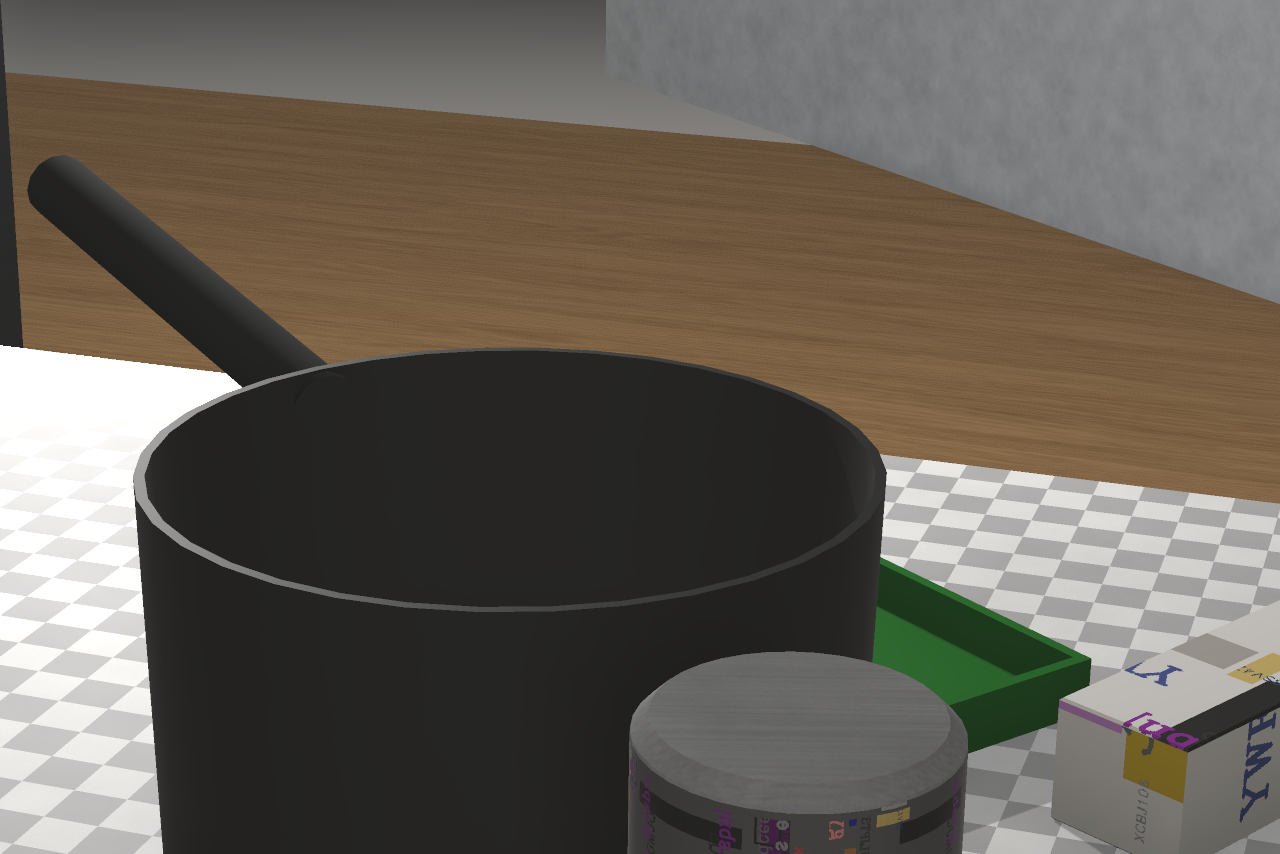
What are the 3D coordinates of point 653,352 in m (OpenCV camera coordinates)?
(0.021, -0.117, 4.246)

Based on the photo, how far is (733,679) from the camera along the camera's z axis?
60.6 cm

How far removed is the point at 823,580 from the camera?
0.67 m

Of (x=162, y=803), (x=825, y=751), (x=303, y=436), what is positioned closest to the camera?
(x=825, y=751)

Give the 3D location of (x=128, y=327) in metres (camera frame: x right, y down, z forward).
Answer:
(-0.821, -0.160, 4.329)

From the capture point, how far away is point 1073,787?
0.77 metres

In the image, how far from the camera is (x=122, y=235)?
33.97 inches

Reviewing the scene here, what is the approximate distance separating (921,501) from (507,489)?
24.2 centimetres

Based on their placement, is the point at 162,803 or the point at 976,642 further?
the point at 976,642

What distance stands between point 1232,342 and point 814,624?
12.412 ft

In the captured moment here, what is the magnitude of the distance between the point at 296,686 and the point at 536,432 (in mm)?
190

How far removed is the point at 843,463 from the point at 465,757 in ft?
0.54

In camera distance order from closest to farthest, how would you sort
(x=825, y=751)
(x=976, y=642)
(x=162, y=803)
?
(x=825, y=751)
(x=162, y=803)
(x=976, y=642)

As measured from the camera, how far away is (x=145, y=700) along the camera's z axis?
33.26 inches

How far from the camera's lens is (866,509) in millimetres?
692

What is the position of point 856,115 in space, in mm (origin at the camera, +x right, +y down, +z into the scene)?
(435, -626, 5419)

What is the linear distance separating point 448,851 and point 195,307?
24.4 cm

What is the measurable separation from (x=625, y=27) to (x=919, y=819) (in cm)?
558.9

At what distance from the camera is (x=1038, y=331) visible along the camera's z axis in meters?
4.38

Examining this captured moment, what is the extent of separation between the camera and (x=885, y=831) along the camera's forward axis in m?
0.56

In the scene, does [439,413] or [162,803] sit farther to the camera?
[439,413]

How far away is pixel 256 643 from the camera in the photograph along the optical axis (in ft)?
2.14
